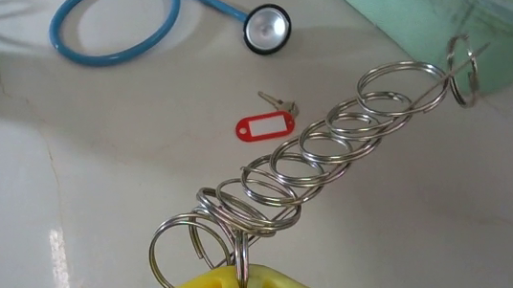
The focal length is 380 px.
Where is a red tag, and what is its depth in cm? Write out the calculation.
Location: (277, 123)
Endpoints: (237, 132), (294, 120)
Apparent size = √((294 - 237)² + (132 - 120)²) = 58 px
Actual size ≈ 4.8 cm
Depth = focal length × actual size / apparent size = 380 × 4.8 / 58 = 31.4 cm
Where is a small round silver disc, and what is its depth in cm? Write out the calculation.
Location: (269, 23)
Endpoints: (267, 5), (267, 54)
Apparent size = 54 - 5 = 49 px
Actual size ≈ 4.4 cm
Depth = focal length × actual size / apparent size = 380 × 4.4 / 49 = 34.1 cm
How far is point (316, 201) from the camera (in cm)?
28.4
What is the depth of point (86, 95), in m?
0.33
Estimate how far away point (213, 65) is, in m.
0.34
